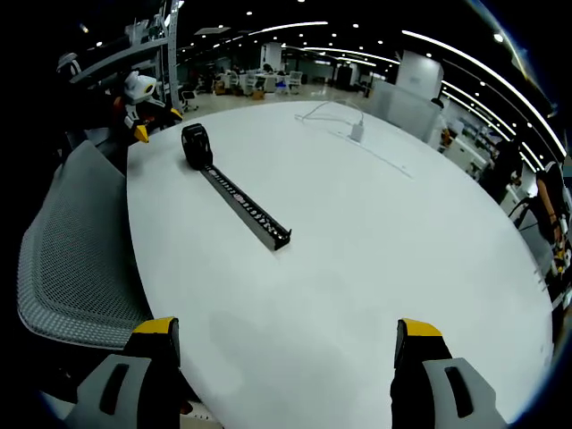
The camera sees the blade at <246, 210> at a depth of 25.3 centimetres.
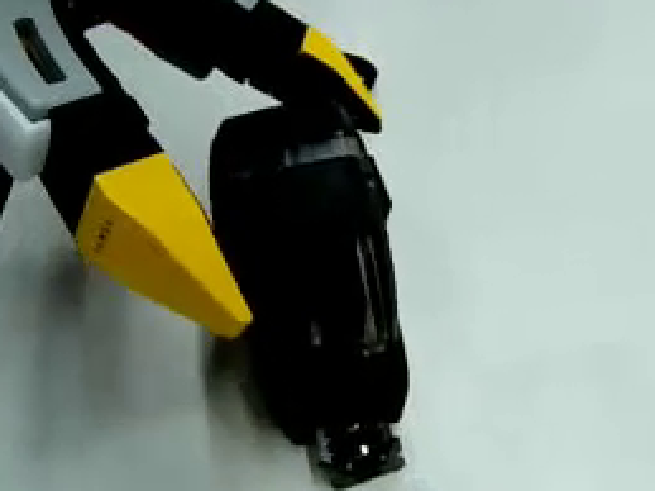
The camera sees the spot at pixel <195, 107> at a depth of 33.8 centimetres.
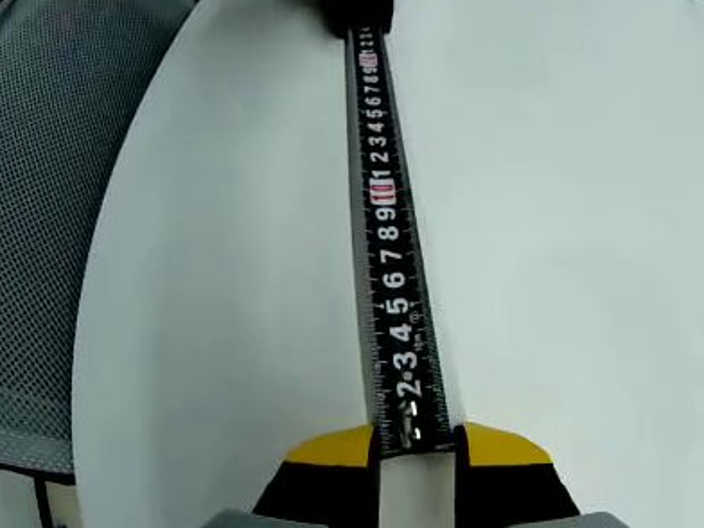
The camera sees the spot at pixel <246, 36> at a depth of 24.0 centimetres.
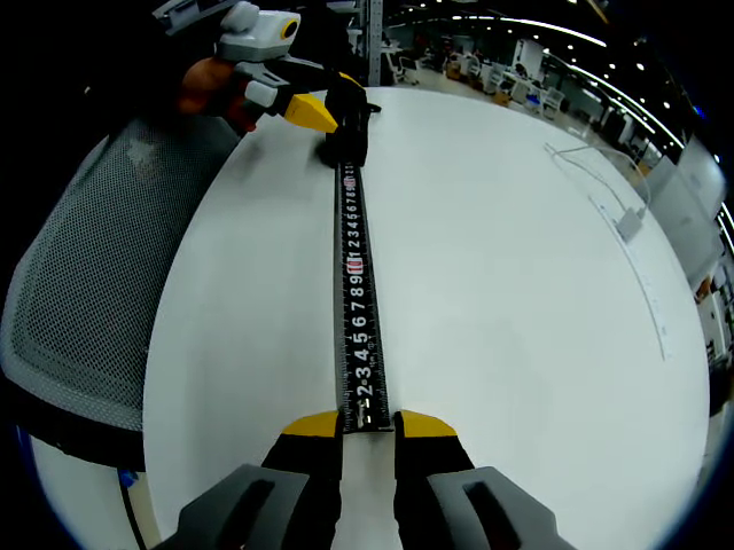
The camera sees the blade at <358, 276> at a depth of 15.8 centimetres.
